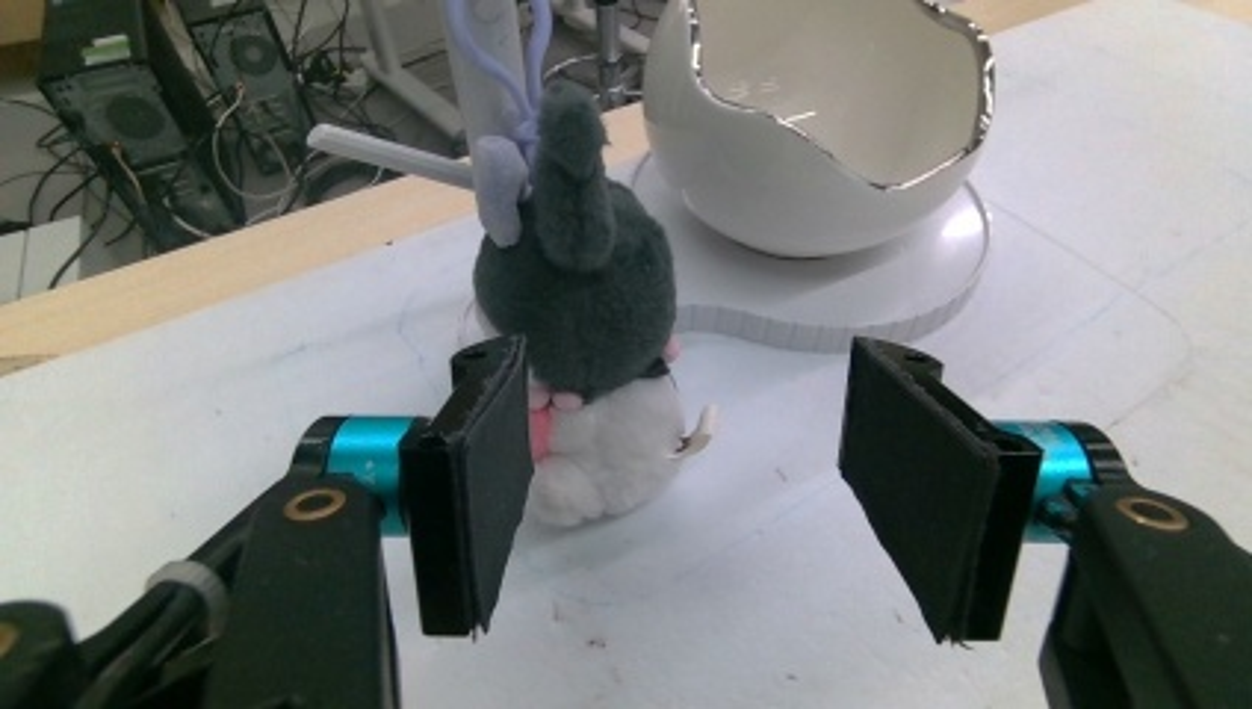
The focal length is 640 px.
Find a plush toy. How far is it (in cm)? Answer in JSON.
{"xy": [577, 279], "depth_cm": 16.0}
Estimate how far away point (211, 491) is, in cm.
22.3
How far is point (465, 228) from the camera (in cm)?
31.4
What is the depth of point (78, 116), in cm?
107.3
